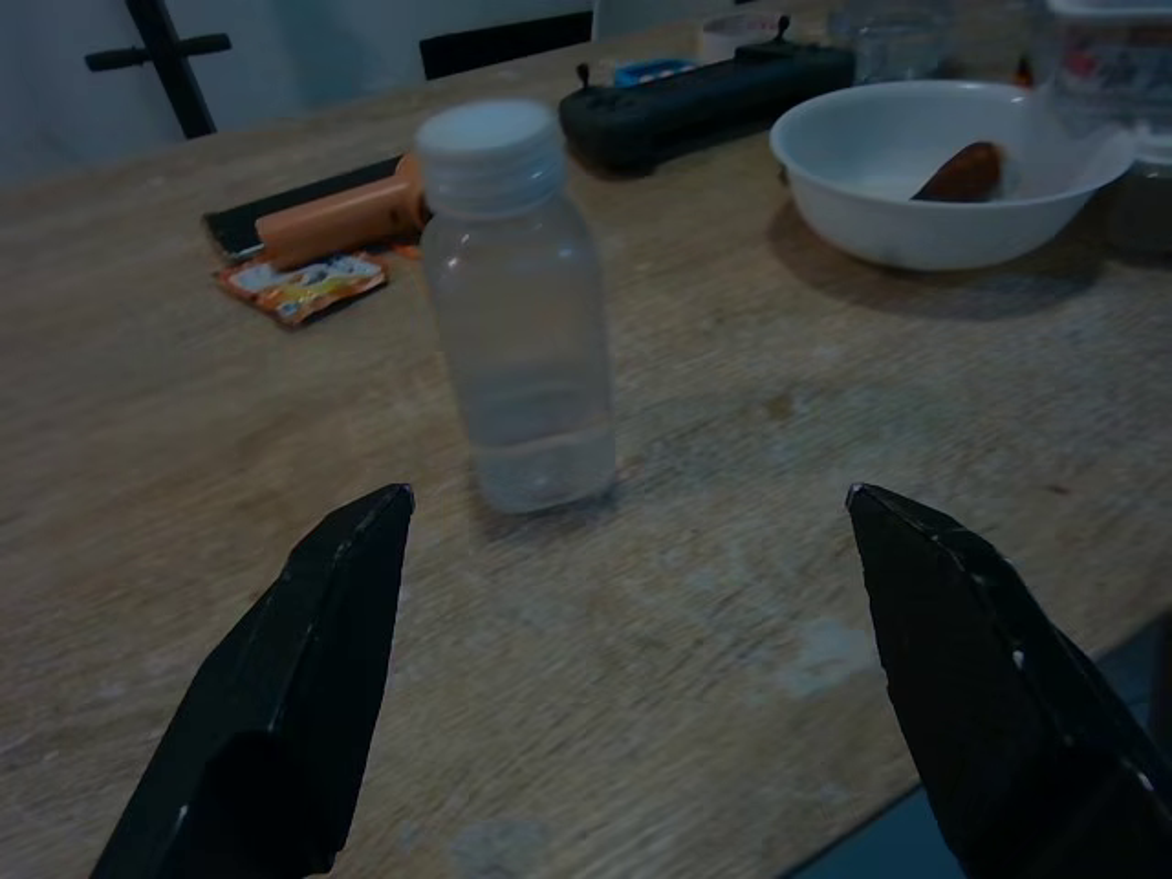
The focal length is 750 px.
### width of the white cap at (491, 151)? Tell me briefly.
I'd estimate 3.6 cm.

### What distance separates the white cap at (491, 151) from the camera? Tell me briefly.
It's 18.0 cm away.

